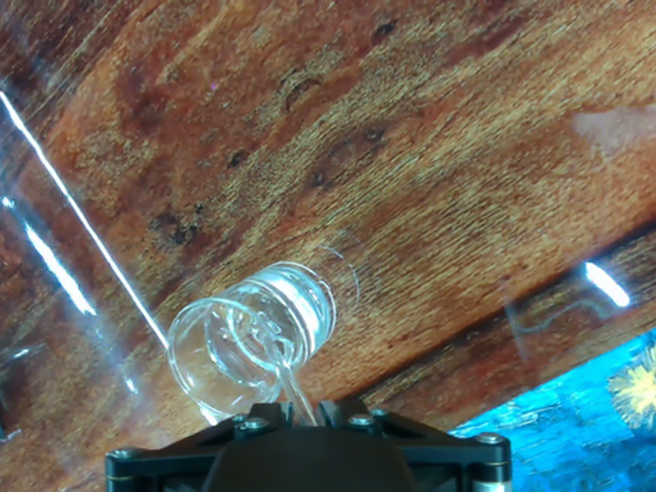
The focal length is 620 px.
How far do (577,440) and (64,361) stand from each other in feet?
1.53

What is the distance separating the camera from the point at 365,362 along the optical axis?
0.50m

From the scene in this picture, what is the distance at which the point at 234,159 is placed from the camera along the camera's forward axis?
1.631ft

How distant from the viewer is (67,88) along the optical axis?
0.54 m

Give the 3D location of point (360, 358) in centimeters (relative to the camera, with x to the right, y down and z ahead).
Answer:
(2.6, 9.1, 49.7)

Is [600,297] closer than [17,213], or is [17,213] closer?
[600,297]

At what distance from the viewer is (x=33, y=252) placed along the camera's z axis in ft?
1.93

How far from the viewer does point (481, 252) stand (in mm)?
446

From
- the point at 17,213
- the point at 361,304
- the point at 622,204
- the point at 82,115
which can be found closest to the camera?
the point at 622,204

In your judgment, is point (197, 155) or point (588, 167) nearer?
point (588, 167)

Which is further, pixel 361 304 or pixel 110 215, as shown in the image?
pixel 110 215

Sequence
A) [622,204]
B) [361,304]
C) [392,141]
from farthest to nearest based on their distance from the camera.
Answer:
[361,304] > [392,141] > [622,204]

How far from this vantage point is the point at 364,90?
450mm

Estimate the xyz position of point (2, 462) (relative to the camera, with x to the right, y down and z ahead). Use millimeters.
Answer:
(-359, 238, 671)

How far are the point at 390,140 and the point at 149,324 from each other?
278mm

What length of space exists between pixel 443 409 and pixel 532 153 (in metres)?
0.20

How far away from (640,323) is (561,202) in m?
0.10

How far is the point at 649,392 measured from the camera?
42.8 centimetres

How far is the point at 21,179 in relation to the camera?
0.57 m

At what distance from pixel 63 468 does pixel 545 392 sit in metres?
0.49

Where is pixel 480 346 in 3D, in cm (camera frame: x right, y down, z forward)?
(11.3, 7.5, 46.1)

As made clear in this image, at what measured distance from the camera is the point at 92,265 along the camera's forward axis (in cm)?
56.8

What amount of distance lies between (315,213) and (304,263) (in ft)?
0.14
